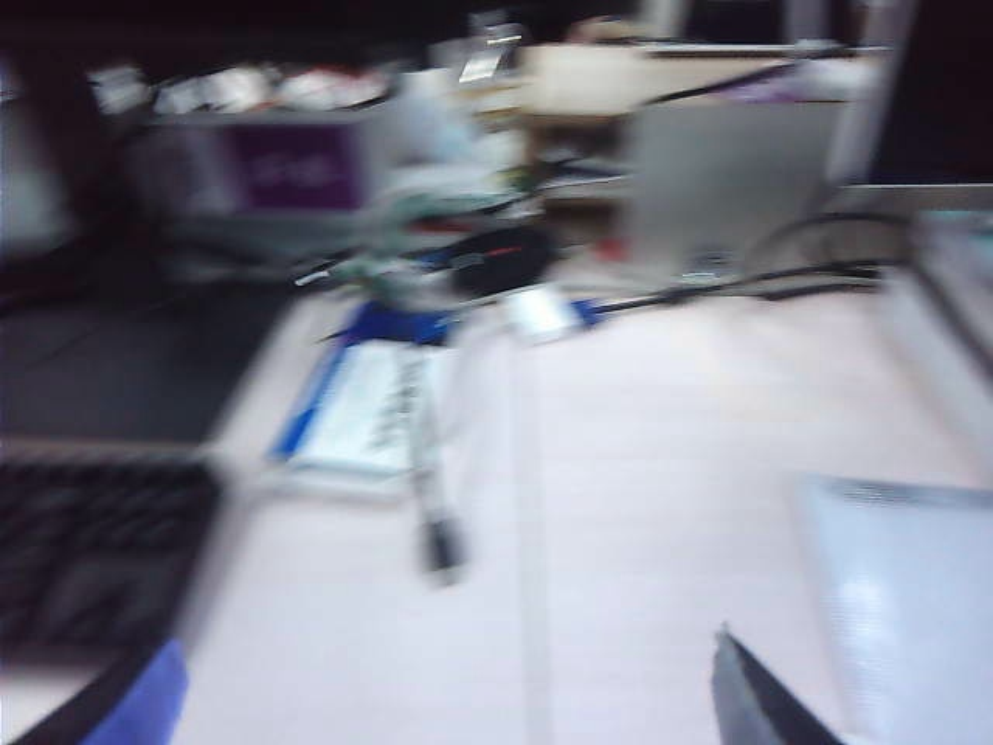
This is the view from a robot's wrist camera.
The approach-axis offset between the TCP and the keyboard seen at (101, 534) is 24.7 centimetres.
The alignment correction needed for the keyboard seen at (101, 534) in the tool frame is 23.0 centimetres left and 20.1 centimetres down.
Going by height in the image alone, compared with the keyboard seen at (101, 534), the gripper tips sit lower.
